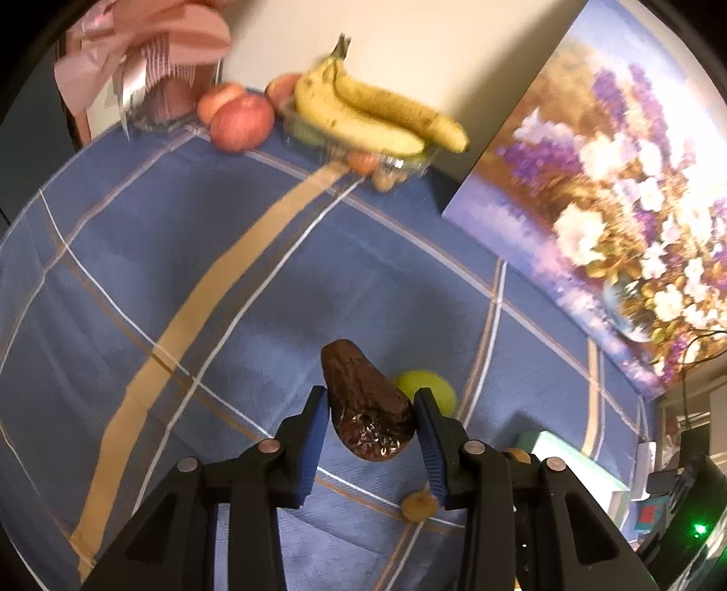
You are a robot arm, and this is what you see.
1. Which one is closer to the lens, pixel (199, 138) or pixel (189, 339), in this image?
pixel (189, 339)
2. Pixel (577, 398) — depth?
approximately 26.5 cm
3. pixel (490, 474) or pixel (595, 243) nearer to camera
pixel (490, 474)
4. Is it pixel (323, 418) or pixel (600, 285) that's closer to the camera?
pixel (323, 418)
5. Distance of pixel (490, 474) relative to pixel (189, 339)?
approximately 20.1 cm
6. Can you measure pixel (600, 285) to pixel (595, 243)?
approximately 6.4 cm
